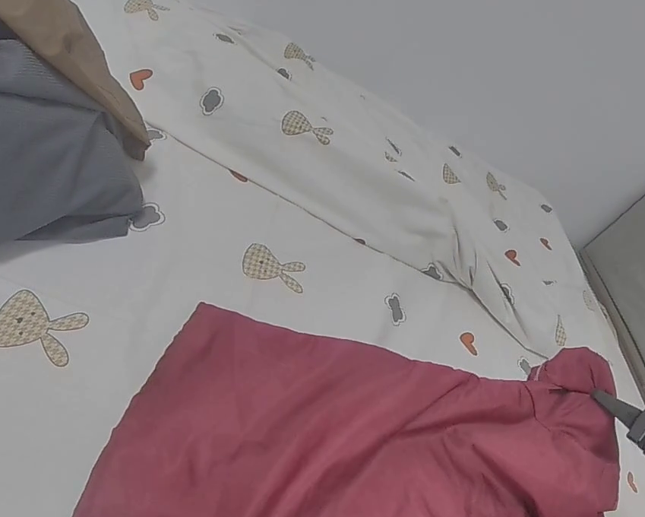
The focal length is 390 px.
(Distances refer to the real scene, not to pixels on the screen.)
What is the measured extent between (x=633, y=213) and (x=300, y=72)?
3.746 feet

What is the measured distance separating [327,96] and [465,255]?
458mm

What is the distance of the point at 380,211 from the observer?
2.077 ft

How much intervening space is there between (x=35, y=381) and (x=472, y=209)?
782 mm

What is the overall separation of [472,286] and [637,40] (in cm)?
88.8

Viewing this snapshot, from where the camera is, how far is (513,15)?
2.816ft

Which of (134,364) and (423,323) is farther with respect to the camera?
(423,323)

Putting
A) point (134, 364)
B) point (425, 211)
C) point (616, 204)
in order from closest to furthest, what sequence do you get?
1. point (134, 364)
2. point (425, 211)
3. point (616, 204)

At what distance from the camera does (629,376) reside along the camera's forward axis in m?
0.821

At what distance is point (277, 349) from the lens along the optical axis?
395 millimetres

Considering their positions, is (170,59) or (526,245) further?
(526,245)

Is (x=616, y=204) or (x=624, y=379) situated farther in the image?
(x=616, y=204)

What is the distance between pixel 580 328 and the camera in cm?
68.5

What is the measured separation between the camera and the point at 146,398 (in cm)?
29.6

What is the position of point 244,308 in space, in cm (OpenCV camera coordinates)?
(-8.5, 5.1, 42.6)

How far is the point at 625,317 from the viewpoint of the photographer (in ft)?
3.278

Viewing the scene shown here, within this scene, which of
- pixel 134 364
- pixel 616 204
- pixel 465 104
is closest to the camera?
pixel 134 364

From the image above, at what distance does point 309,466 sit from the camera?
1.015ft

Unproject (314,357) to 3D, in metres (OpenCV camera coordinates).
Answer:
(-0.009, 0.102, 0.403)

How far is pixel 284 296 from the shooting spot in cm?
46.6

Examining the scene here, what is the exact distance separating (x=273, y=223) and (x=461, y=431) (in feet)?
1.203

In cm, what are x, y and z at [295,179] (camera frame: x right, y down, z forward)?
(-4.1, -12.2, 61.8)

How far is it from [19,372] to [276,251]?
32.3cm
